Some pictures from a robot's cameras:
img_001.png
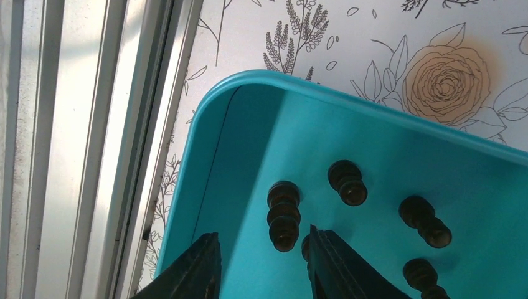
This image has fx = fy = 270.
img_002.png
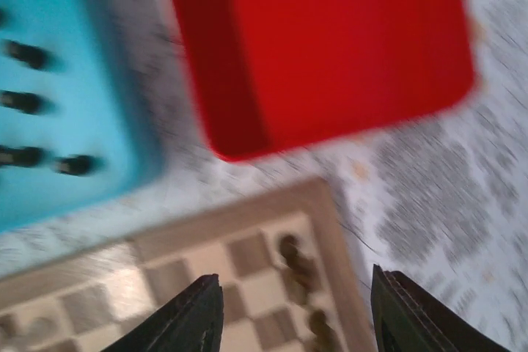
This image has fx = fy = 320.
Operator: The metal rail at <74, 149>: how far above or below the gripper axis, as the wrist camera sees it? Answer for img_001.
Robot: 1.3 cm up.
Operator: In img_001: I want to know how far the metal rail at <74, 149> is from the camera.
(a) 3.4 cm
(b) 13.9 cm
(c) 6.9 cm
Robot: b
